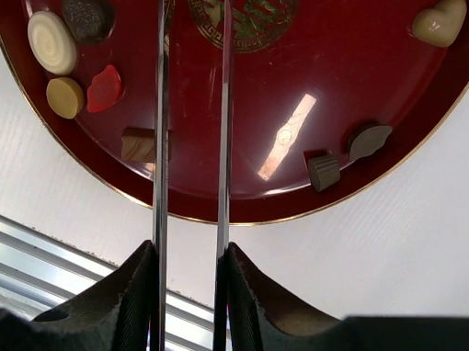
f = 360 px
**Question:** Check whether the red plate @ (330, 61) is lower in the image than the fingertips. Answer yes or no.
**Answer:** No.

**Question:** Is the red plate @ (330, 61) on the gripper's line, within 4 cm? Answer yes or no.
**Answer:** No.

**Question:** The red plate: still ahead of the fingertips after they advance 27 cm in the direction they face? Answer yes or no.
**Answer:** No.

